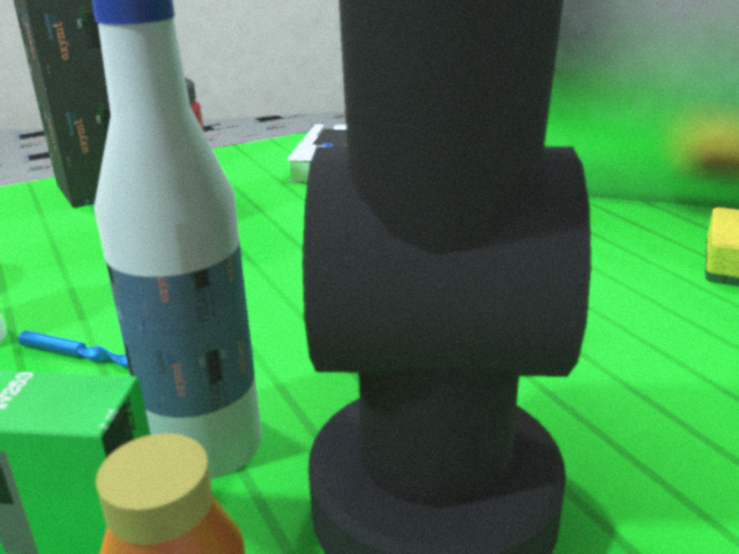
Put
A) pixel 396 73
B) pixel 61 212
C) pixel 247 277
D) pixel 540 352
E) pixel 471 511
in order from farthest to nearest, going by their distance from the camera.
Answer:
pixel 61 212
pixel 247 277
pixel 471 511
pixel 540 352
pixel 396 73

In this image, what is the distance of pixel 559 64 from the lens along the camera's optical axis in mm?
631

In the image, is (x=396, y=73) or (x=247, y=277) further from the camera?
(x=247, y=277)

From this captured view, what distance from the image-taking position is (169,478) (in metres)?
0.202

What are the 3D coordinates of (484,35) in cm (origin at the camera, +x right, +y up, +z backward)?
(3.1, 6.4, -19.6)

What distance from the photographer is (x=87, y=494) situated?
271 millimetres

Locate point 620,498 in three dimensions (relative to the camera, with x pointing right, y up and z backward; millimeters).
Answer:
(119, -105, -348)

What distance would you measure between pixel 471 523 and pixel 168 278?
0.523ft

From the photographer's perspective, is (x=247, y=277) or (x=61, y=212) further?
(x=61, y=212)

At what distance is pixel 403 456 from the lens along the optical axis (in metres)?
0.291

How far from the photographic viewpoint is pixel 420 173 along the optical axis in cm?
22.3

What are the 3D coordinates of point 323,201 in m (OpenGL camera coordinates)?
(-0.015, 0.025, -0.247)

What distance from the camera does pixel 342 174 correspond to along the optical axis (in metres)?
0.253

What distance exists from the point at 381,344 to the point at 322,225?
0.046 m

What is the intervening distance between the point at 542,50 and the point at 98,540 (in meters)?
0.237

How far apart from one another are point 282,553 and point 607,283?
31.8 cm

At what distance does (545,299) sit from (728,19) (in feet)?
1.502

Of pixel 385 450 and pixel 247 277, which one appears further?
pixel 247 277

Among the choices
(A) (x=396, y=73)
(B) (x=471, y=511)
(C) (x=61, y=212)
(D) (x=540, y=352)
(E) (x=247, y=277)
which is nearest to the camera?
(A) (x=396, y=73)

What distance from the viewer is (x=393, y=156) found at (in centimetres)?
22.4

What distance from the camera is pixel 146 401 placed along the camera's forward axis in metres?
0.347

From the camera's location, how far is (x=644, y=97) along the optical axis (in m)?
0.624

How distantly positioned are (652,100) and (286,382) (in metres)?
0.404
